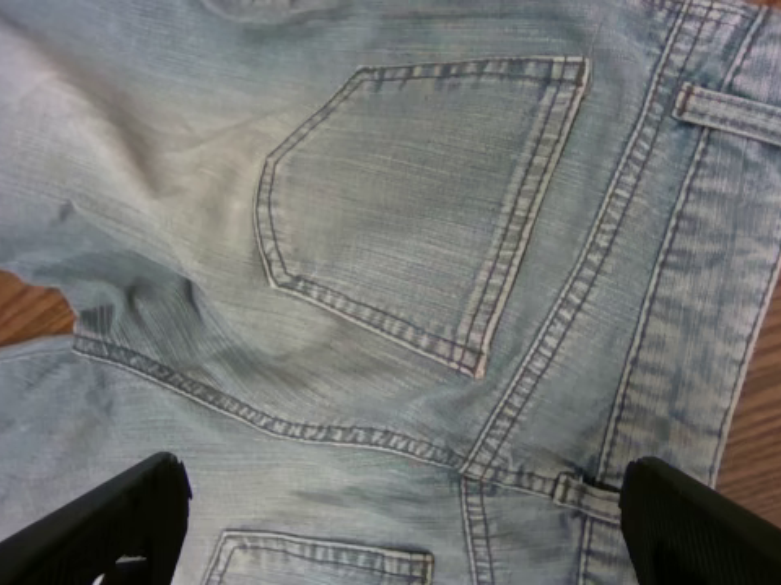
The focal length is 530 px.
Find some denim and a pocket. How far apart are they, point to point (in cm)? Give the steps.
Denim: at (402, 225), depth ≈ 25.5 cm
Pocket: at (405, 177), depth ≈ 25.6 cm
Difference in the image plane ≈ 2.3 cm
Depth difference = 25.6 − 25.5 = 0.1 cm
Total distance = √(difference in the image plane² + depth difference²) = √(2.3² + 0.1²) = 2.3 cm
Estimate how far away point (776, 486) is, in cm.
20.4
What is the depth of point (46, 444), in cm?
30.6
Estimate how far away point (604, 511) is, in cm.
22.0
